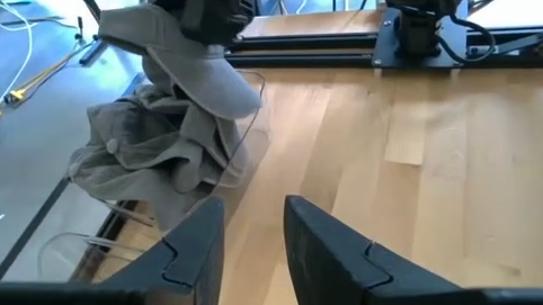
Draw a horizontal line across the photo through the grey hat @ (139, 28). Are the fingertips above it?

no

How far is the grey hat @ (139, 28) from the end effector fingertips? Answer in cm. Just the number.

31.2

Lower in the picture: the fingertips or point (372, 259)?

point (372, 259)

